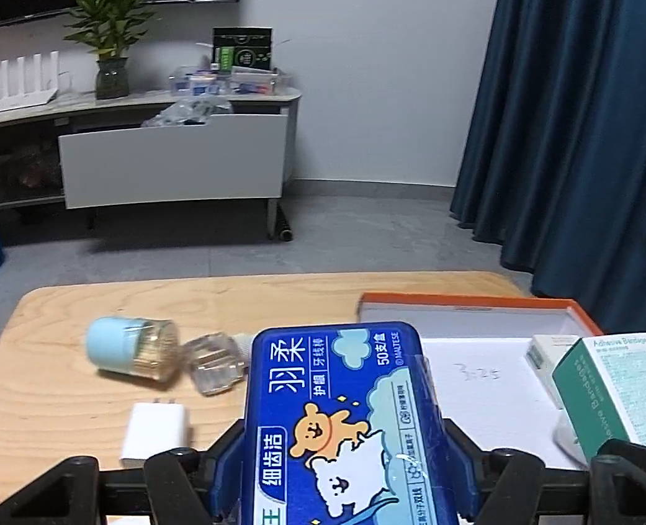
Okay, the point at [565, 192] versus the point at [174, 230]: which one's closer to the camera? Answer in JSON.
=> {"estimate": "point at [565, 192]"}
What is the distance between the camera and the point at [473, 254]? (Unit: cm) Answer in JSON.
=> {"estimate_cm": 147.0}
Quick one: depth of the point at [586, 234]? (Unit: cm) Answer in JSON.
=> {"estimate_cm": 112.2}
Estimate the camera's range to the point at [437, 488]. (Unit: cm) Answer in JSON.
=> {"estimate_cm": 10.0}
